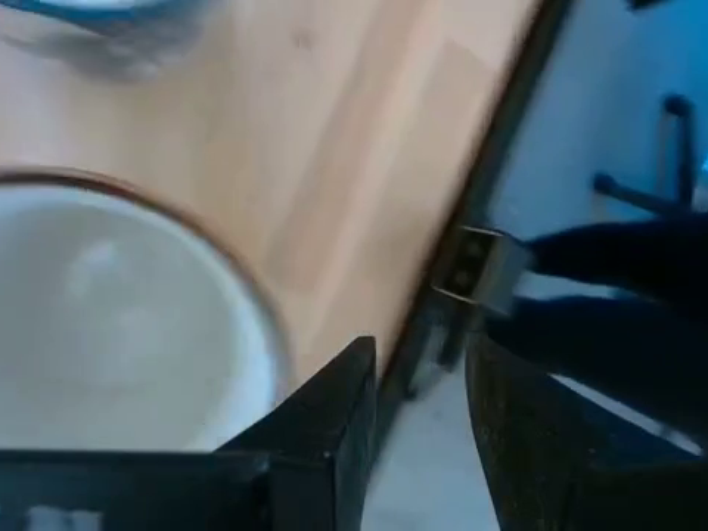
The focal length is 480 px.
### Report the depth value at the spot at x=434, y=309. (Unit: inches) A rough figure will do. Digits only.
12

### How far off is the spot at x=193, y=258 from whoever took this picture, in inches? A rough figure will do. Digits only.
9

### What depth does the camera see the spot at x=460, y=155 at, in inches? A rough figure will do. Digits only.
13

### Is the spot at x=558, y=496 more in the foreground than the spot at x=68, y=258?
Yes.

